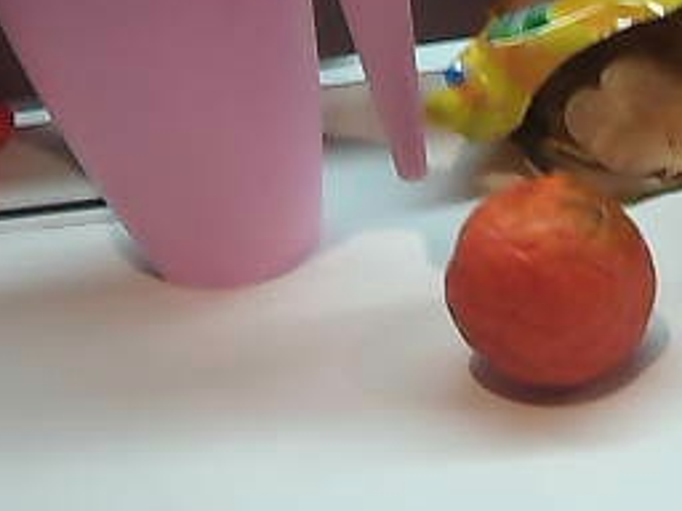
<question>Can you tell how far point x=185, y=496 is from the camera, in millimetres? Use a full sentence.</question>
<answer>Seen from the camera, point x=185, y=496 lies at a depth of 452 millimetres.</answer>
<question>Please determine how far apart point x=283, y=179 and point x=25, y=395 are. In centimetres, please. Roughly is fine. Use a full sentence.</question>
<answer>In the real scene, point x=283, y=179 and point x=25, y=395 are separated by 14 centimetres, point to point.</answer>
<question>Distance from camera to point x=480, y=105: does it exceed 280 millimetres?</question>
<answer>Yep.</answer>
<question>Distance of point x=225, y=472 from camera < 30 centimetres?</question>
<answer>Nope.</answer>
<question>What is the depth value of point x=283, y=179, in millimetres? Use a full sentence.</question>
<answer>Point x=283, y=179 sits 547 millimetres from the camera.</answer>
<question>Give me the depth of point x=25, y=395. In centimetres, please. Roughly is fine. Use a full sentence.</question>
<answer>Seen from the camera, point x=25, y=395 lies at a depth of 55 centimetres.</answer>
